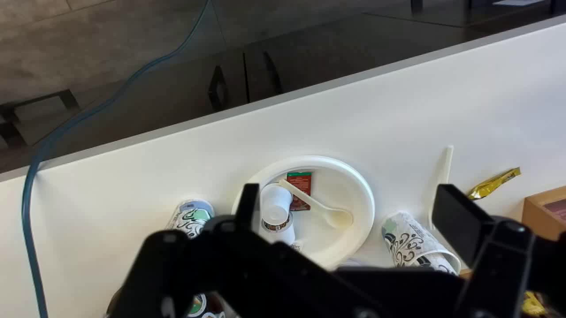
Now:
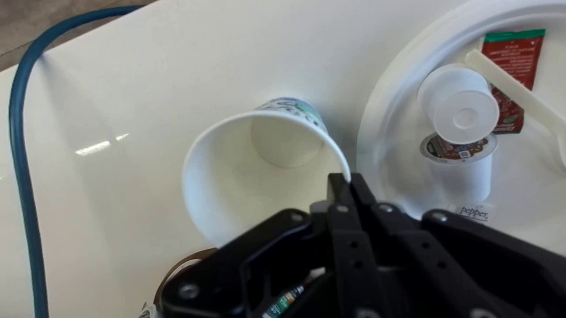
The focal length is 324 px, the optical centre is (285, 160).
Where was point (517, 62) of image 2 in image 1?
[302, 184]
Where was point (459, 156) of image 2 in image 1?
[275, 229]
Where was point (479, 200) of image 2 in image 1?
[290, 245]
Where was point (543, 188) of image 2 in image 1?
[324, 233]
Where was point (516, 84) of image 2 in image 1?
[302, 193]
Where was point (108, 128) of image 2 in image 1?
[80, 213]
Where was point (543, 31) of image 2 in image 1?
[310, 173]
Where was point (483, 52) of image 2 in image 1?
[287, 180]
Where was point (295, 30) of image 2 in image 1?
[197, 167]
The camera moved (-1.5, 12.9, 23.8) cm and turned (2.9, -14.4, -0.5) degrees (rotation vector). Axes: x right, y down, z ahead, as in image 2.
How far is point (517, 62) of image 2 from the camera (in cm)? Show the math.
Same point in image 1: (302, 184)
Lens distortion: small
Corrected for the turn = (302, 184) rotated by (-2.9, 14.4, 0.5) degrees = (387, 203)
Shift in y = 203 − 62 = 141 px
Pixels from centre = 203 − 160 = 43 px
Depth = (focal length × move down − pixels from centre × move ahead) / shift = (324 × 12.9 − 43 × 23.8) / 141 = (4179.6 − 1023.4) / 141 = 3156.2 / 141 = 22.4 cm
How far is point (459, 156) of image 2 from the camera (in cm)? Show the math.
Same point in image 1: (275, 229)
Lens distortion: small
Corrected for the turn = (275, 229) rotated by (-2.9, 14.4, 0.5) degrees = (357, 249)
Shift in x = 357 − 459 = -102 px
Pixels from centre = 357 − 285 = 72 px
Depth = (focal length × move right − pixels from centre × move ahead) / shift = (324 × (-1.5) − 72 × 23.8) / (-102) = (-486 − 1713.6) / (-102) = -2199.6 / (-102) = 21.6 cm
